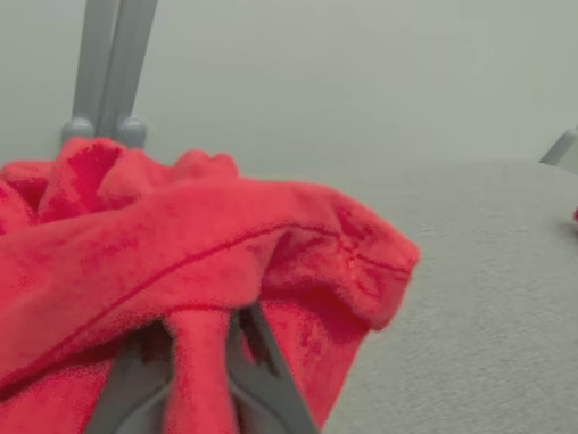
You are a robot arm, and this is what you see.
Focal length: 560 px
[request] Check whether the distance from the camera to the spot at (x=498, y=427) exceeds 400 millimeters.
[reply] no
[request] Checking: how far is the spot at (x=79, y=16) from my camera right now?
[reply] 563 millimeters
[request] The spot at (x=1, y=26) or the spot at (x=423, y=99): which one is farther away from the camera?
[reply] the spot at (x=423, y=99)
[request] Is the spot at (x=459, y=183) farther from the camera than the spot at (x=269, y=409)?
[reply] yes
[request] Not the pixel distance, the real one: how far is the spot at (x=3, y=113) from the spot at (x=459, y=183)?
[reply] 486 millimeters
